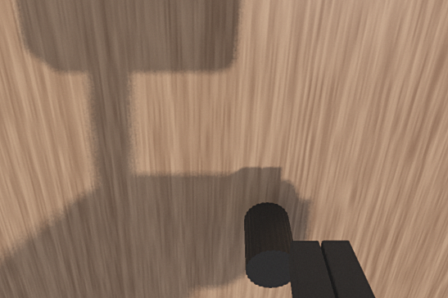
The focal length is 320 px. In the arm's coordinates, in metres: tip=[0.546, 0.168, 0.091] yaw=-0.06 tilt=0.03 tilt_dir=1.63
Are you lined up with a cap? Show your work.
Cap: pixel (267, 245)
Going straight down, the gripper lands at: (291, 160)
Gap right in the image ≈ -0.012 m
Gap up in the image ≈ -0.021 m
Image right, in the arm's axes = (cos(yaw), sin(yaw)) = (cos(-0.06), sin(-0.06)) = (0.998, -0.060)
Image up, in the arm's axes = (-sin(yaw), cos(yaw)) = (0.060, 0.998)
Move = gap right * image right + gap up * image up = -0.012 * (0.998, -0.060) + (-0.021) * (0.060, 0.998) = (-0.013, -0.020) m
New position = tip + move = (0.546, 0.168) + (-0.013, -0.020) = (0.533, 0.148) m
Length of the move = sqrt((-0.013)^2 + (-0.020)^2) = 0.024 m
Lined up (within 0.02 m)? 0.024 >= 0.02, so no
